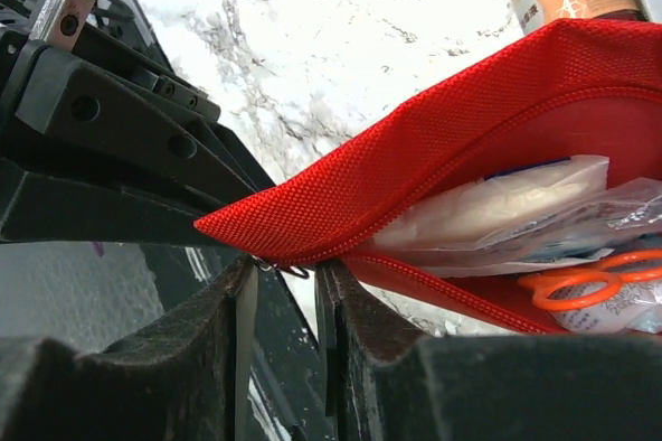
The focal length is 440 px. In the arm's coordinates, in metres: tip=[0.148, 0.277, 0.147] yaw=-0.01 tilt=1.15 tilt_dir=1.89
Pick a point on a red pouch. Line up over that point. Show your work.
Red pouch: at (576, 88)
Going straight down, the gripper lands at: (428, 264)
Error right in the image ≈ 0.089 m
Error up in the image ≈ 0.039 m
Image right, in the arm's axes = (cos(yaw), sin(yaw)) = (cos(-0.01), sin(-0.01)) = (1.000, -0.010)
Image up, in the arm's axes = (-sin(yaw), cos(yaw)) = (0.010, 1.000)
Move = error right × image right + error up × image up = 0.089 × (1.000, -0.010) + 0.039 × (0.010, 1.000) = (0.089, 0.038) m
New position = tip + move = (0.148, 0.277) + (0.089, 0.038) = (0.237, 0.315) m
Distance to move = √(0.089² + 0.038²) = 0.097 m
Lined up before moving (within 0.02 m)? 0.097 ≥ 0.02, so no
